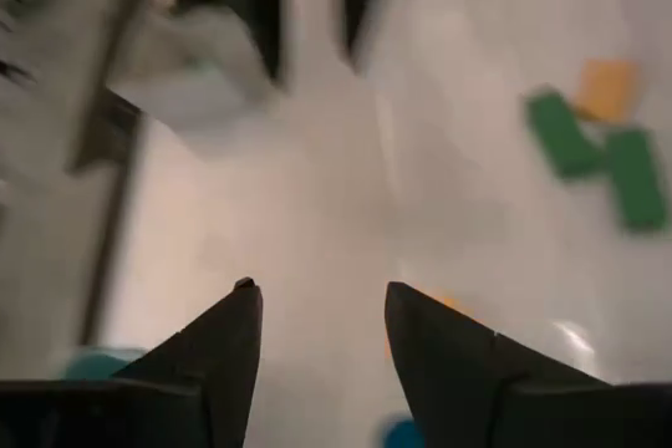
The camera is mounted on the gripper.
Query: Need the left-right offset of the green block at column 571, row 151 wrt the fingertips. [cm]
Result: Close to 19.6 cm to the right.
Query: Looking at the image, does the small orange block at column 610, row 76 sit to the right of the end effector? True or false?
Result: True
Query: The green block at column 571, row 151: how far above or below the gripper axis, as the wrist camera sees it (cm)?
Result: Jog 0.8 cm up.
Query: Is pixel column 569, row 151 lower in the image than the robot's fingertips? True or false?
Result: False.
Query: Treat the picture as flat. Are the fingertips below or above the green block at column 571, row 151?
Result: In the picture, the fingertips are below the green block at column 571, row 151.
